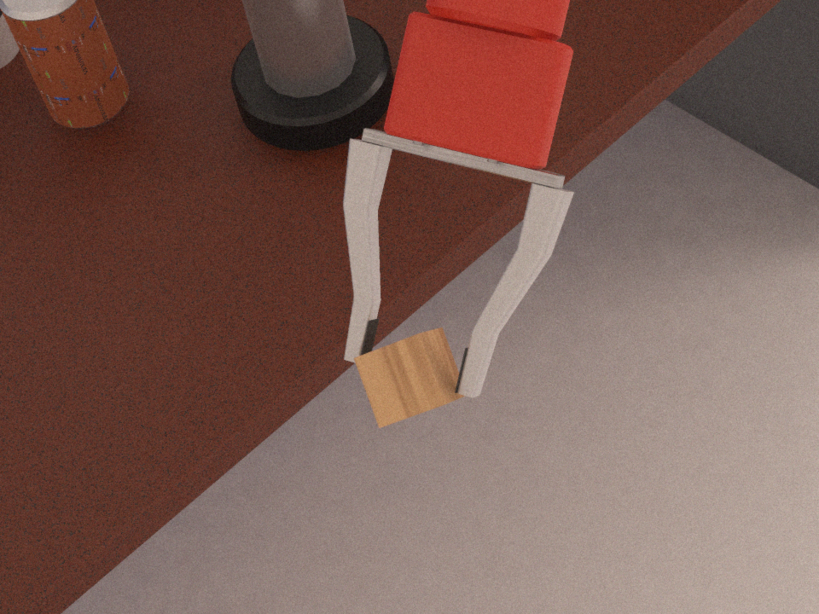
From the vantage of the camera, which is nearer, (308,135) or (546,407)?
(308,135)

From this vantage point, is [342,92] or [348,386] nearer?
[342,92]

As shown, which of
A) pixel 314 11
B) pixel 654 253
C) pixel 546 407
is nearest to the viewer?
pixel 314 11

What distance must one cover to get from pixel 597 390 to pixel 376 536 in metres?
0.308

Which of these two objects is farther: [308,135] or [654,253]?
[654,253]

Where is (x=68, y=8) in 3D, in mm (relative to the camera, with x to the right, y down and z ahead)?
(-249, -218, 1039)

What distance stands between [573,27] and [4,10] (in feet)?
1.429

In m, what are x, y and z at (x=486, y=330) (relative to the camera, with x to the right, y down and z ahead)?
(0.033, 0.010, 0.606)

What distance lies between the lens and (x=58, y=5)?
1.036 m

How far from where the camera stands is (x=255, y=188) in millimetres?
1068

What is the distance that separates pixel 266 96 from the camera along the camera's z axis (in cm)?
107.5

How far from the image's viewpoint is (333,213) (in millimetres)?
1043

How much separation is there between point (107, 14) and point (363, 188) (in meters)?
0.668

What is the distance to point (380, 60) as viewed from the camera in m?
1.082

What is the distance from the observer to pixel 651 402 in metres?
1.623

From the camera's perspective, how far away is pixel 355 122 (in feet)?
3.507

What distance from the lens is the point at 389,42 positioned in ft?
3.755

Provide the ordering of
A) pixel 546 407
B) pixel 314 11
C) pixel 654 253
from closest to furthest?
pixel 314 11, pixel 546 407, pixel 654 253

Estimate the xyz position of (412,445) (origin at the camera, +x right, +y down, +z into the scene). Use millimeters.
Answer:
(3, 159, 1631)

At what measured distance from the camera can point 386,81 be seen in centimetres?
107.9

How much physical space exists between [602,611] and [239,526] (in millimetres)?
416

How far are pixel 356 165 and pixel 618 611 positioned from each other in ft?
3.184

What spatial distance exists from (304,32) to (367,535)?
71.1 cm
